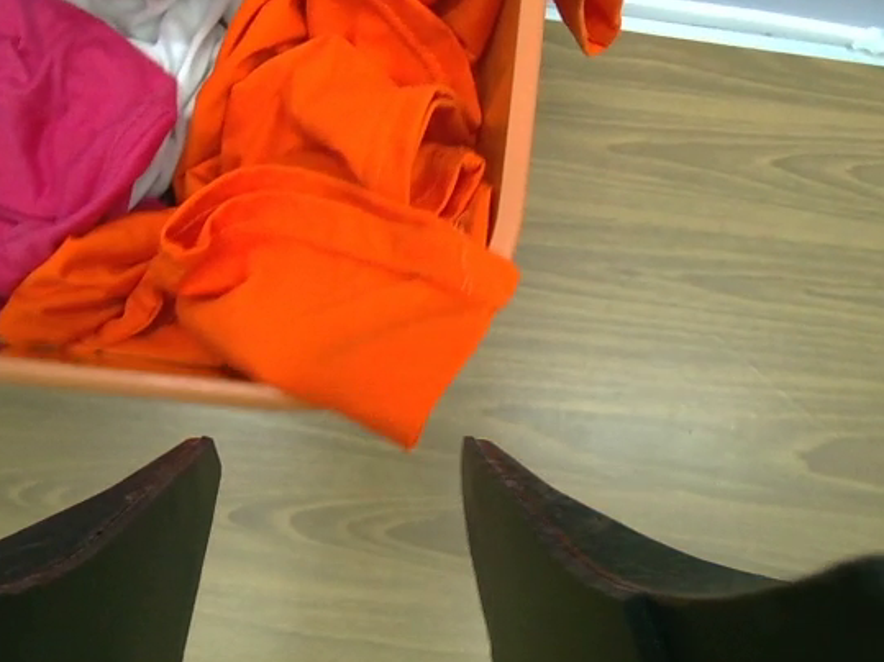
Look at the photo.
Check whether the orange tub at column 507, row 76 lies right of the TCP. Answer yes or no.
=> yes
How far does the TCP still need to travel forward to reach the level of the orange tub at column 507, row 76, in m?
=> The forward distance from the fingertips along the tool axis to the orange tub at column 507, row 76 is 0.132 m.
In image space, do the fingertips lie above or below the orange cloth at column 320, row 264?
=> In the image, the fingertips are below the orange cloth at column 320, row 264.
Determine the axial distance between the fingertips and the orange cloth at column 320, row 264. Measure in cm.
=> The approach depth from the fingertips to the orange cloth at column 320, row 264 is about 8.4 cm.
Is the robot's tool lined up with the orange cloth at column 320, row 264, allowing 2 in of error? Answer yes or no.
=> yes
